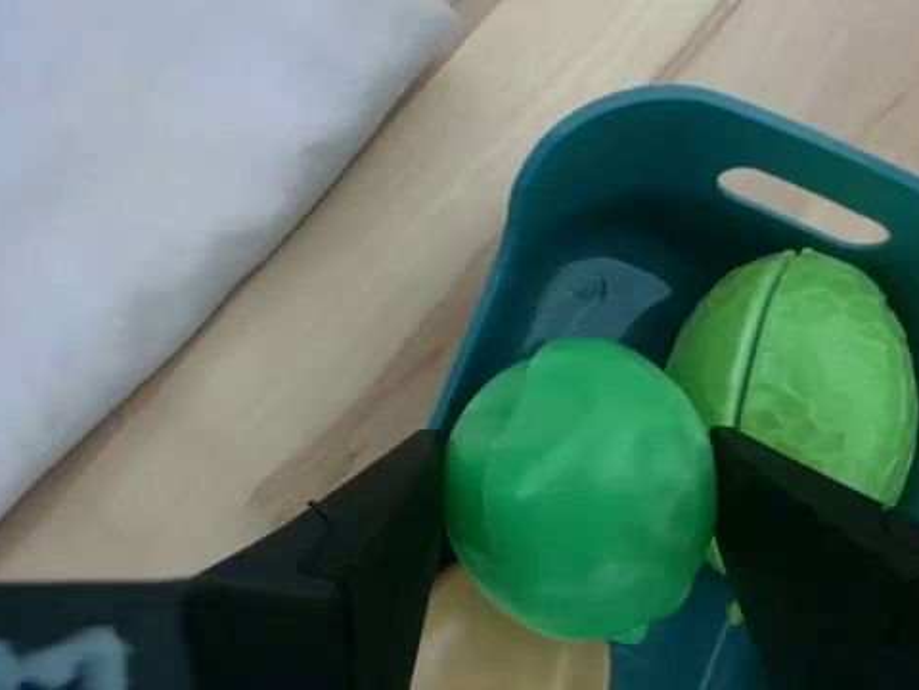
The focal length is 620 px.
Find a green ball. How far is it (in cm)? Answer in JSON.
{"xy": [581, 466], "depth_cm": 8.1}
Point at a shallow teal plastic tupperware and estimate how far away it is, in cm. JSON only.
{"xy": [628, 232], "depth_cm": 14.1}
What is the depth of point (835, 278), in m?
0.114
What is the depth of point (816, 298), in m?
0.110
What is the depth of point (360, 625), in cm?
6.4
